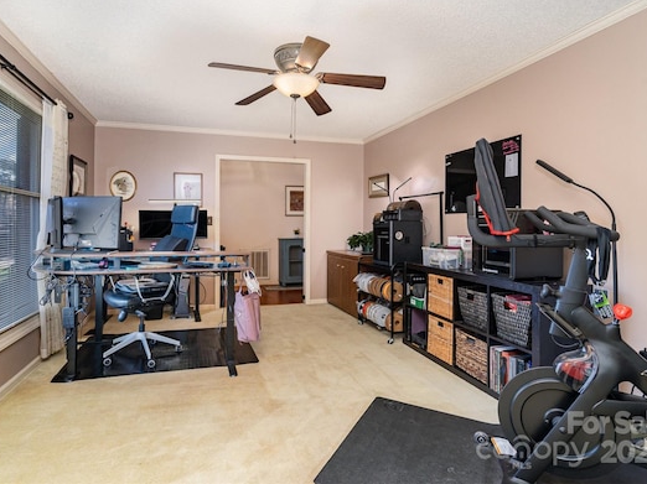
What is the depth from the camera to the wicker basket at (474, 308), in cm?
285.9
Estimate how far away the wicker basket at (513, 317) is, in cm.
253.1
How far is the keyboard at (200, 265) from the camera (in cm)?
313.1
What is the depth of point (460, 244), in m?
3.279
